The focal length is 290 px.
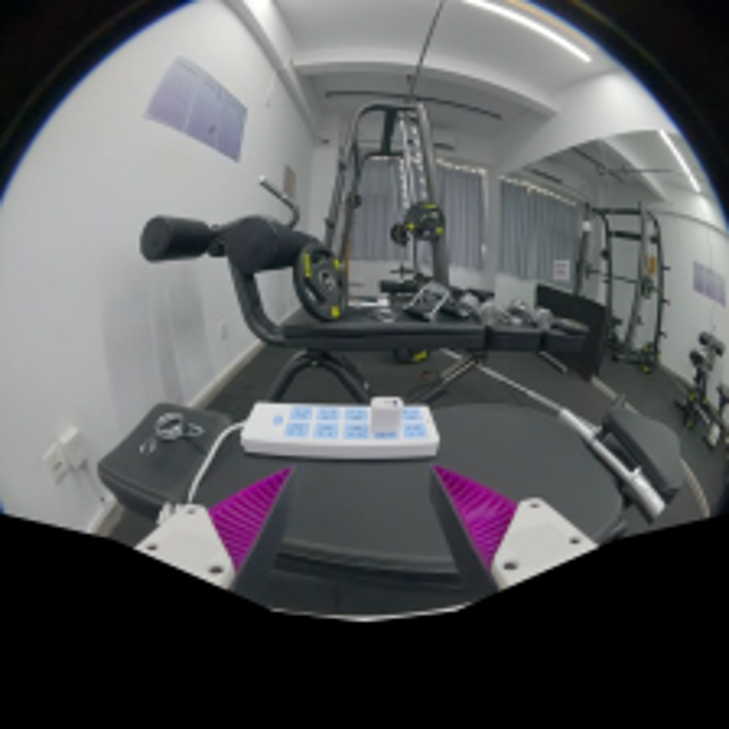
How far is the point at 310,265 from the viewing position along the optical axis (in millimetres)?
813

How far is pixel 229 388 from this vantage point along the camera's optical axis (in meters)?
1.625

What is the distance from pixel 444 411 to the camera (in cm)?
51.7

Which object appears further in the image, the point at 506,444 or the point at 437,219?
the point at 437,219

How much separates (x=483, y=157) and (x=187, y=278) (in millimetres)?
4647

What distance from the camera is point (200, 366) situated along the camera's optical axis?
1361mm

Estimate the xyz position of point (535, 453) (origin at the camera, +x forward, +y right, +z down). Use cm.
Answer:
(39.7, 28.5, 15.2)

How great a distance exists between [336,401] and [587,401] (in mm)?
1846

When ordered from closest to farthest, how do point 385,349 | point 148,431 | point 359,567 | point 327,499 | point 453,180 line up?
1. point 359,567
2. point 327,499
3. point 148,431
4. point 385,349
5. point 453,180

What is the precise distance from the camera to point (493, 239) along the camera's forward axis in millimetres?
4190

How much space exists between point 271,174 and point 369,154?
5.241ft

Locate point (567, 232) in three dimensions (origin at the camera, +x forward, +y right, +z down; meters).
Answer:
(4.004, 3.947, -2.542)

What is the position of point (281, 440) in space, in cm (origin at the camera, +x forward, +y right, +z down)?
(39.1, -12.1, 11.2)

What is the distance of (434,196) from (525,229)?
334.8 centimetres

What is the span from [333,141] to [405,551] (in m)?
4.497

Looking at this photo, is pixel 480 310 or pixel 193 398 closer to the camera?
pixel 480 310

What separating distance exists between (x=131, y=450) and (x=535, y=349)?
1.191 metres

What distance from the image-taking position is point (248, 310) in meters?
0.939

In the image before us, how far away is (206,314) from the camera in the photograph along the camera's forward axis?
1.399 m

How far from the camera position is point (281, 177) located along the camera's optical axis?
7.322 feet

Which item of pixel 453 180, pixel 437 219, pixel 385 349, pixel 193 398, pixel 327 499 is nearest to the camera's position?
pixel 327 499

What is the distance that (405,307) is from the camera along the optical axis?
1.040m

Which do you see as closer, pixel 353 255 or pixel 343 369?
pixel 343 369
